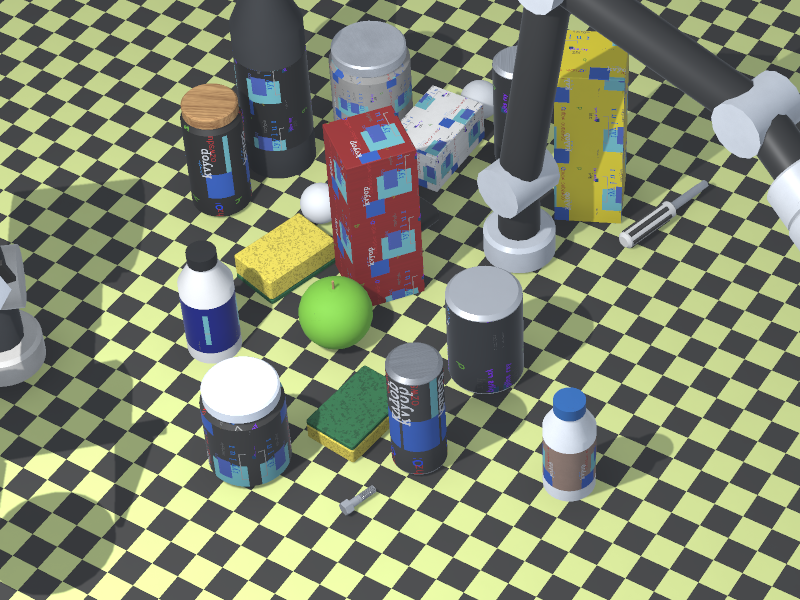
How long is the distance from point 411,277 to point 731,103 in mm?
430

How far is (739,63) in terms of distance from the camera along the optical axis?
2640mm

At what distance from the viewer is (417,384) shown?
7.073 ft

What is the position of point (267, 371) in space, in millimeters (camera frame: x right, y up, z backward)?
(-123, -66, -2209)

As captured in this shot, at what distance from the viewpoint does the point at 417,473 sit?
7.367 ft

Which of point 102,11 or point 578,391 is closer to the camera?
point 578,391

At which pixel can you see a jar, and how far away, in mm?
[245, 421], 2182 mm

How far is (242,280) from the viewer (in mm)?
2439

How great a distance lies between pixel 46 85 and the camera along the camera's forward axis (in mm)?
2670

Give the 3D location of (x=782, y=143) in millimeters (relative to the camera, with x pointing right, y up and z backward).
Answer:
(337, 138, -2101)

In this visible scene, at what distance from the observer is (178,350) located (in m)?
2.378

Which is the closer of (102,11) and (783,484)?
(783,484)

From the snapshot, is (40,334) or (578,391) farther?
(40,334)

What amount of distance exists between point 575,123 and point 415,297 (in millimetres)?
238

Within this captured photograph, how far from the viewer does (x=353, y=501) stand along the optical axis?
2.220 meters

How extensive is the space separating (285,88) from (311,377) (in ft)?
1.040

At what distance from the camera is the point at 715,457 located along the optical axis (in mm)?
2249

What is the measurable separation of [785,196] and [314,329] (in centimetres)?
50.3
